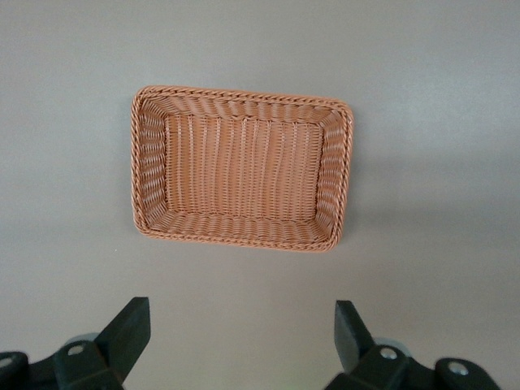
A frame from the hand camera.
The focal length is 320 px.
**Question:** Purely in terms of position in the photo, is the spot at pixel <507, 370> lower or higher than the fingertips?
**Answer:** lower

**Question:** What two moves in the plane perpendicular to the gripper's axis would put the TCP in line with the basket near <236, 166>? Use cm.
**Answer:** 3.7 to the left and 8.3 up

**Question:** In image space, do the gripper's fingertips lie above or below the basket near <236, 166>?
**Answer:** below

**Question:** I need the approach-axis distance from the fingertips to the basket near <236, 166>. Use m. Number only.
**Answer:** 0.401

